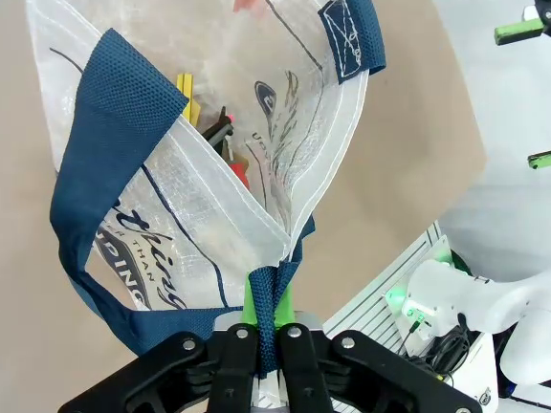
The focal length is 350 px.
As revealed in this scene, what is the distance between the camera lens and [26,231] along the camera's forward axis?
12.14 inches

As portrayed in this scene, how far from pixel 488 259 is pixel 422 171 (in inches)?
24.24

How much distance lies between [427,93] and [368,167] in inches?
7.52

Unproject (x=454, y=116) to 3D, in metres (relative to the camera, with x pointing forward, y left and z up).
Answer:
(0.576, -0.336, 0.171)

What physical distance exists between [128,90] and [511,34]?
230 mm

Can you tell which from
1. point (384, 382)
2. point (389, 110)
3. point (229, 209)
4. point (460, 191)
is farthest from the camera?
point (460, 191)

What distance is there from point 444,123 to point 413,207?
171 millimetres

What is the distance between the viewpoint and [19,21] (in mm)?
271

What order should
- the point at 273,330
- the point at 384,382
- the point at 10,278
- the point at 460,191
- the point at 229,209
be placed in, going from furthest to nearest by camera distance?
the point at 460,191 > the point at 10,278 > the point at 229,209 > the point at 273,330 > the point at 384,382

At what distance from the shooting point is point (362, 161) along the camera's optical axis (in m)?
0.487

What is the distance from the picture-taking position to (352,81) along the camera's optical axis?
133 mm

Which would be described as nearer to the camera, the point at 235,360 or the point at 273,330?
the point at 235,360

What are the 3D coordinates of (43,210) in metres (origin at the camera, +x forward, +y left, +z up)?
(0.316, 0.250, -0.004)

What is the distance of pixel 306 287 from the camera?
18.48 inches

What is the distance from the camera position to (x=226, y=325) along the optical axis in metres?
0.116

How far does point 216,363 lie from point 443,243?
768mm

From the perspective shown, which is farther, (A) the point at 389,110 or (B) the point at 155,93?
(A) the point at 389,110

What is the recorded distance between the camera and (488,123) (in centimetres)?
69.3

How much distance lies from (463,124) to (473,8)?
0.857 ft

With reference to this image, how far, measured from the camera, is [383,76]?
0.491 metres

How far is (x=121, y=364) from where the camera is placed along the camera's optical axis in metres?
0.367

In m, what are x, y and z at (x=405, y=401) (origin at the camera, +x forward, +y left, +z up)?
(0.081, -0.035, -0.054)
